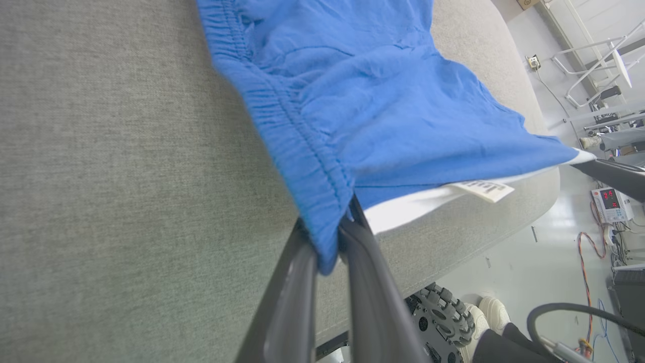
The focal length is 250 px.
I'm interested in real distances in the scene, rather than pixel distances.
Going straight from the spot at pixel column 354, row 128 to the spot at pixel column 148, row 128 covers 12.3 centimeters.
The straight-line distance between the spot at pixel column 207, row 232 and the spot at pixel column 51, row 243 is 6.4 centimeters.
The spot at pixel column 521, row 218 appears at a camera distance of 32.5 centimeters.
